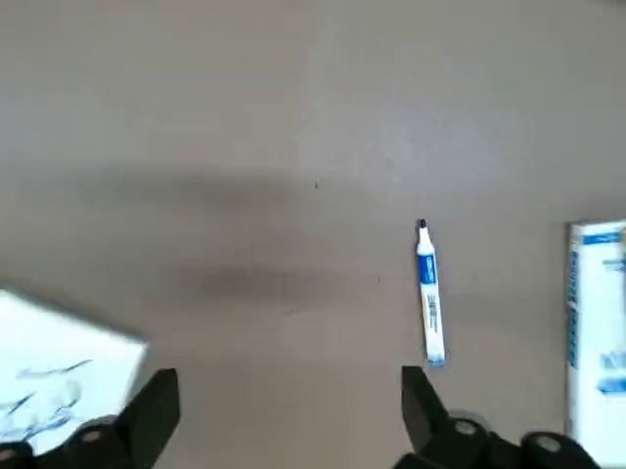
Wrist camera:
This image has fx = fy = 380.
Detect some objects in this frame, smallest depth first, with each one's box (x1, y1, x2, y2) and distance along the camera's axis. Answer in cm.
1. white and blue box: [567, 220, 626, 468], 33.4 cm
2. blue and white marker: [417, 219, 446, 366], 33.8 cm
3. small whiteboard: [0, 289, 148, 454], 35.5 cm

